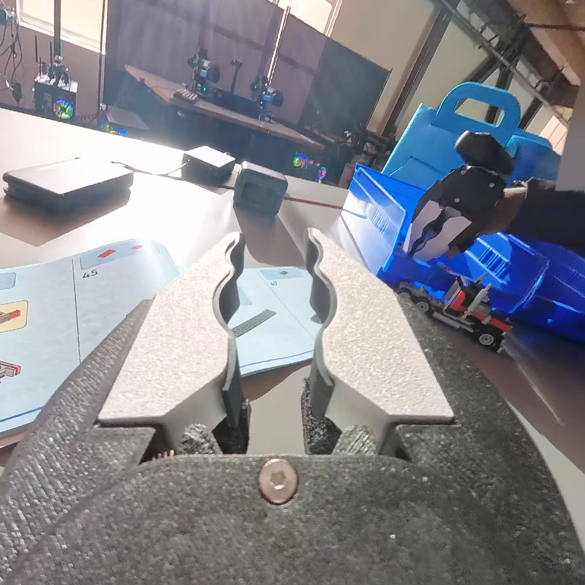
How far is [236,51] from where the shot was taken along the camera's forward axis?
3176 millimetres

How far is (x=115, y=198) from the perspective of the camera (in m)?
0.352

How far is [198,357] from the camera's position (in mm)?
76

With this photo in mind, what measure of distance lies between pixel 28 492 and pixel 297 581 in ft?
0.150

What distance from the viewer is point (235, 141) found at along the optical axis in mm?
2404

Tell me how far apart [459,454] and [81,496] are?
0.066 meters

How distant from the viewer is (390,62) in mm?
4342

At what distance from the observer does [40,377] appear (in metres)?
0.160

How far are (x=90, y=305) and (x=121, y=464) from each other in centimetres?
17.1

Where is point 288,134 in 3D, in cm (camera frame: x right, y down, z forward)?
(-3.4, -119.7, 226.8)

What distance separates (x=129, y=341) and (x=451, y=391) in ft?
0.251

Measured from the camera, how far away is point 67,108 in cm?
210.3

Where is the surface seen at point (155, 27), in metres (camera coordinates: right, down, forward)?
(-1.269, -2.468, 2.660)

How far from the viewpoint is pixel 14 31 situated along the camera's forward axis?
82.28 inches

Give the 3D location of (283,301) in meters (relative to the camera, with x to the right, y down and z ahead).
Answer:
(-0.010, 0.006, 0.312)

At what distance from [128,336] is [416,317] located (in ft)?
0.254

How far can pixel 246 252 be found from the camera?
0.369m
